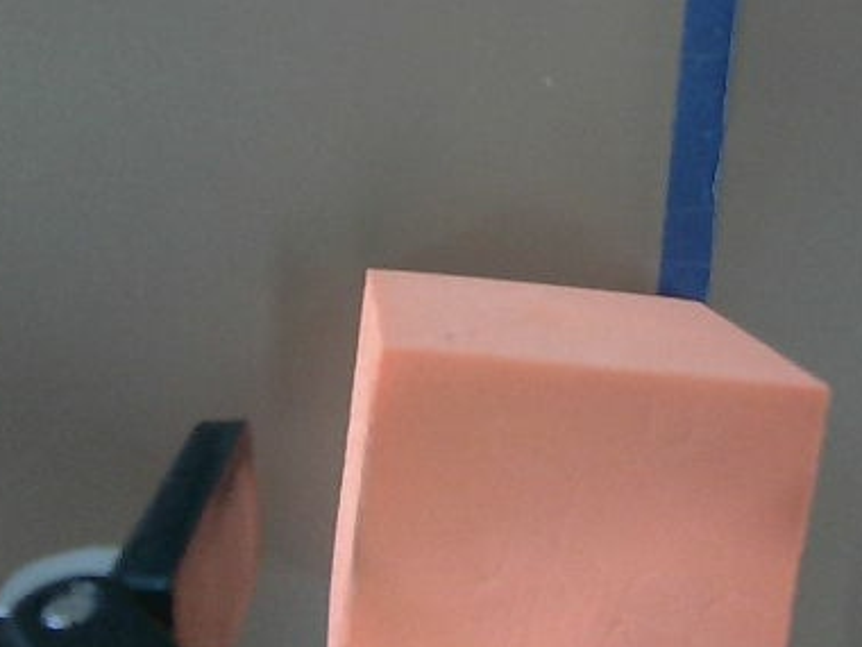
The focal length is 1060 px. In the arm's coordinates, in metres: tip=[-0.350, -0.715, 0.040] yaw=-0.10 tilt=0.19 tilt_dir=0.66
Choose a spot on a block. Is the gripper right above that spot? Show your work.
Block: at (568, 525)
Going straight down, the gripper lands at: (569, 449)
Gap right in the picture ~ -0.005 m
Gap up in the picture ~ -0.003 m
Picture right, in the arm's axes = (cos(yaw), sin(yaw)) = (cos(-0.10), sin(-0.10)) = (0.995, -0.100)
Picture up, in the arm's axes = (-sin(yaw), cos(yaw)) = (0.100, 0.995)
Move = gap right * picture right + gap up * picture up = -0.005 * (0.995, -0.100) + (-0.003) * (0.100, 0.995) = (-0.005, -0.002) m
Goal = tip + move = (-0.350, -0.715) + (-0.005, -0.002) = (-0.355, -0.717) m
Distance to move = sqrt((-0.005)**2 + (-0.002)**2) = 0.005 m
Lined up (within 0.02 m)? 0.005 < 0.02, so yes
